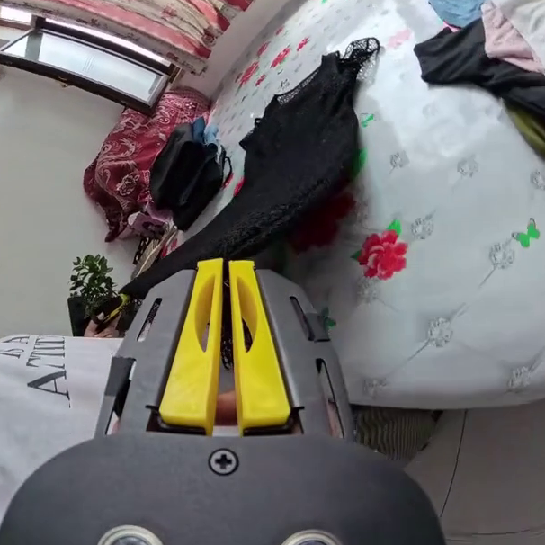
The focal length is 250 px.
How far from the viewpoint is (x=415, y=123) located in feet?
1.290

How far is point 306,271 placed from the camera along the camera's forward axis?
0.502 meters

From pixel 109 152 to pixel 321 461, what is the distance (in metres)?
1.922

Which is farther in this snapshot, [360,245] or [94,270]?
[94,270]

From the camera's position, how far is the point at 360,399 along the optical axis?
13.32 inches

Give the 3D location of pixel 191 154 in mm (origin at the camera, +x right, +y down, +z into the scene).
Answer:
(-301, -463, 890)

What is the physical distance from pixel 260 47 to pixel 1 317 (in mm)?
2525

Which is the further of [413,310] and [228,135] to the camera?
[228,135]

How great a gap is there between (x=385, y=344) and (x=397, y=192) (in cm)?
24.1

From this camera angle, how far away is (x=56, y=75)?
3.380 ft

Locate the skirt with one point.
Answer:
(303, 150)

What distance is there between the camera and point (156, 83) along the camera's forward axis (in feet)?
5.245

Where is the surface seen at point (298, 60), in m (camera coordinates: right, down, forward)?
(0.156, -0.873, 0.857)

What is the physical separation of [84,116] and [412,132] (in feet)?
7.886

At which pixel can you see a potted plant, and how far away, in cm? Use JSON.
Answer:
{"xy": [92, 281], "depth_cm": 112.7}

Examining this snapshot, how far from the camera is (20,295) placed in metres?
1.126

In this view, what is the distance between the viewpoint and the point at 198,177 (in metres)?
0.986

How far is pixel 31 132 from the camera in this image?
3.920 ft

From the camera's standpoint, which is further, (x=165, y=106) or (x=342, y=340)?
(x=165, y=106)
